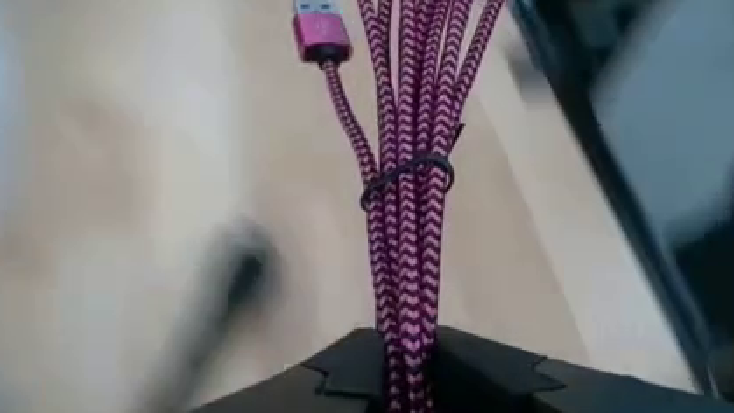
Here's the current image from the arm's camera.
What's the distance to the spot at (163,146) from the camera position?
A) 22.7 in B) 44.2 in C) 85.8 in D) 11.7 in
D
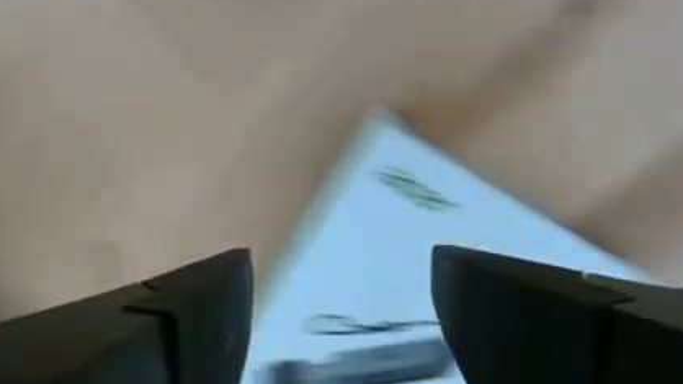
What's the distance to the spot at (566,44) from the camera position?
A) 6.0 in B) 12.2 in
A
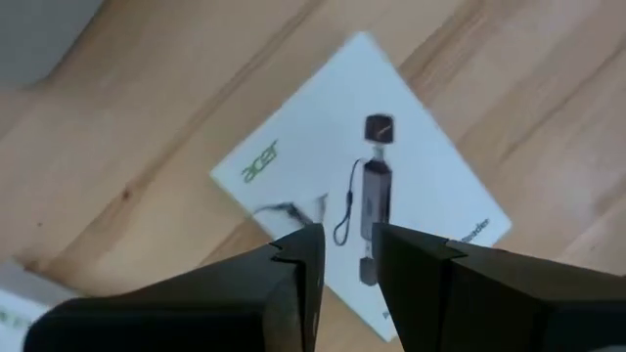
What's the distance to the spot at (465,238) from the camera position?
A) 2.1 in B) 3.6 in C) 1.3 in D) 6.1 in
D
